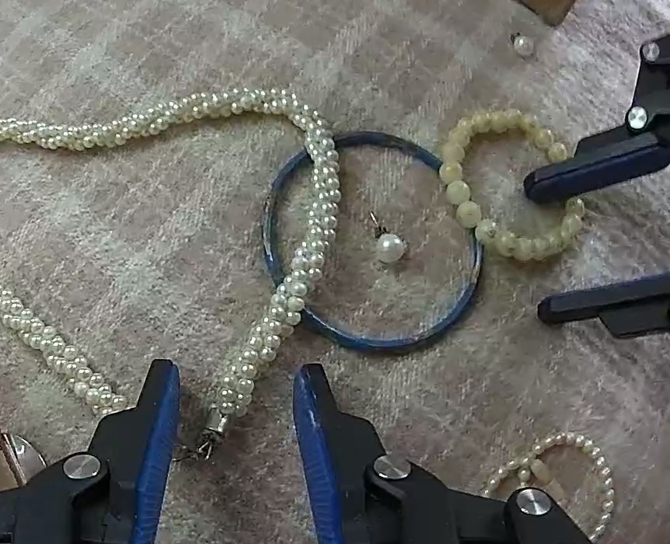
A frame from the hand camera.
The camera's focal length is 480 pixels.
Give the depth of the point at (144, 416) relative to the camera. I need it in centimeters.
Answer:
9.0 cm
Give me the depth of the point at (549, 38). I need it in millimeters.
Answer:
186 mm
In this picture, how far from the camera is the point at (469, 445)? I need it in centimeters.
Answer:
13.1 cm
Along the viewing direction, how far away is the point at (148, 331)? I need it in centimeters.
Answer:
12.8 cm
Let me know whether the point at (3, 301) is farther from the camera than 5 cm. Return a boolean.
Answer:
true
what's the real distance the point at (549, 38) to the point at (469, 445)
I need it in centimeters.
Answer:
17.4 cm
